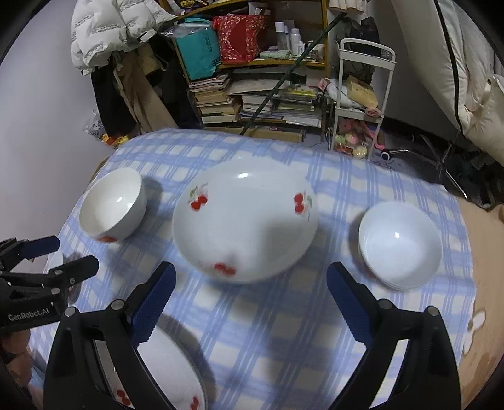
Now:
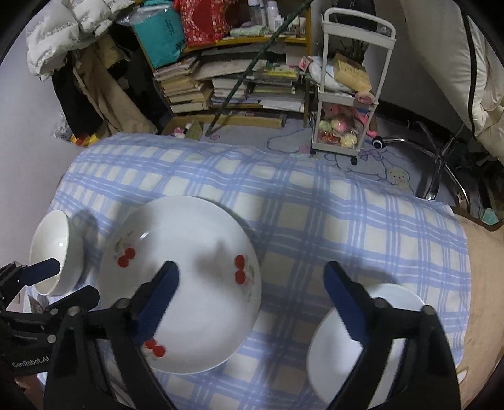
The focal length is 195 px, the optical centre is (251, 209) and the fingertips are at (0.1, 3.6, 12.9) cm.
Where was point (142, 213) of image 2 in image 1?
[215, 170]
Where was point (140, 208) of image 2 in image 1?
[211, 168]
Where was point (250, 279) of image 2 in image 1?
[308, 206]
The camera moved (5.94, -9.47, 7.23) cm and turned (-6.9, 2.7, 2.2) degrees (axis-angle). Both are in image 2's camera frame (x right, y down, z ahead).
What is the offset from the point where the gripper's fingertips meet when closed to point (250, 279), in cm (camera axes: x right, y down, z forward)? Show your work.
Same point in image 1: (308, 206)
Lens distortion: small
With the camera's turn undone = (308, 206) rotated by (6.9, -2.7, -2.2) degrees = (298, 181)
Shift in y = 181 - 279 = -98 px
Pixels from centre = 181 - 209 = -28 px
Depth = (focal length · move down - pixels from centre · move ahead) / shift = (195 · (-9.47) - (-28) · 7.23) / (-98) = (-1846.65 - (-202.44)) / (-98) = -1644.21 / (-98) = 16.8 cm
Right of the camera ≈ -0.1 cm
Down from the camera ≈ 6.4 cm
Offset = (right, down, depth) - fingertips = (-0.1, 6.4, 16.8) - (0.1, 3.6, 12.9) = (-0.2, 2.8, 3.9) cm
Between the fingers? no
